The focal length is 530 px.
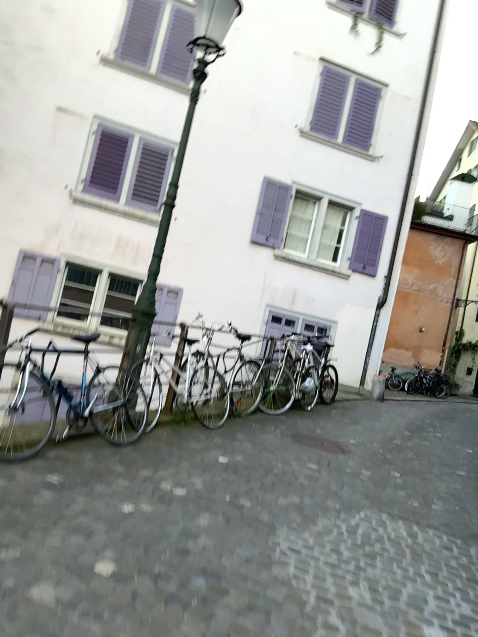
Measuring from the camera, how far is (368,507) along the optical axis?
3.89 meters

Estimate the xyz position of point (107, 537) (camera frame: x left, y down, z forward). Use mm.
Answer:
(637, 1098, 2588)

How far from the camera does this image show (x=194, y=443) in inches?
182

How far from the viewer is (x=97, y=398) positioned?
4.09 m

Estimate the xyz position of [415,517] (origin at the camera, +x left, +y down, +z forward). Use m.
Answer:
(-1.31, 1.52, 3.93)

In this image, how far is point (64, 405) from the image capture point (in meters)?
3.91

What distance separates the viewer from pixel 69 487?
3.08 m

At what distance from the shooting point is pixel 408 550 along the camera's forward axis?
10.7ft

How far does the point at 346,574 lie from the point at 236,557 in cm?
59

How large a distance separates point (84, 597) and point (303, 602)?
975 millimetres

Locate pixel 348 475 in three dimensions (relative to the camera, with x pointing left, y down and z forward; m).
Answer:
(-0.96, 1.42, 4.62)

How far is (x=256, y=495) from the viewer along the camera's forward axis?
3650mm

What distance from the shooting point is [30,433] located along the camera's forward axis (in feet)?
12.2

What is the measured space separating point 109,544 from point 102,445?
1.54 metres

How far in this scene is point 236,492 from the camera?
361 centimetres
